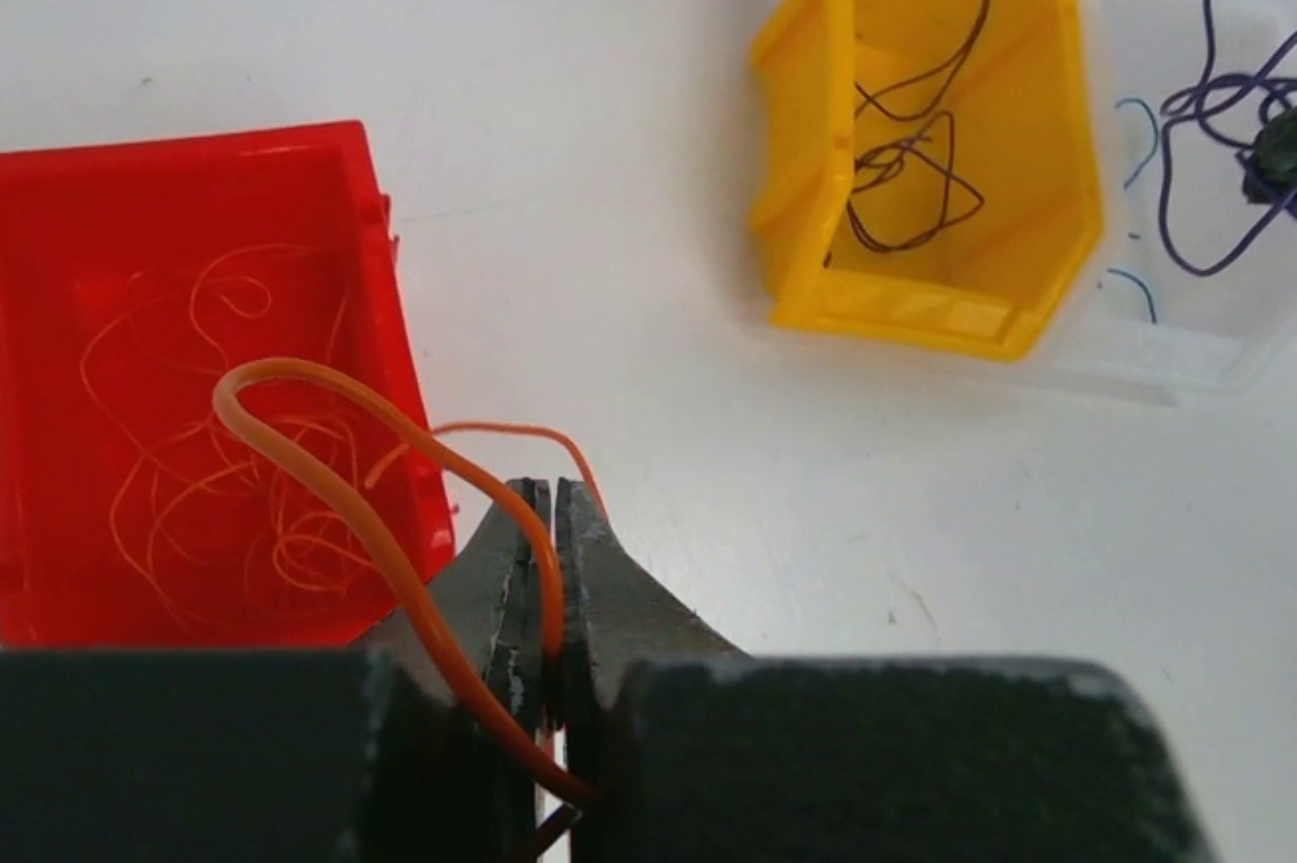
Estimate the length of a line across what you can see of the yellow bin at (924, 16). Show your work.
Physical size ≈ 13.0 cm
Edge pixels: (770, 134), (1091, 134)
Size in the image = 1091 − 770 = 321 px
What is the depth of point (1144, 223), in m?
0.443
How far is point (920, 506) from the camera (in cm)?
38.2
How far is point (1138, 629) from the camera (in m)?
0.391
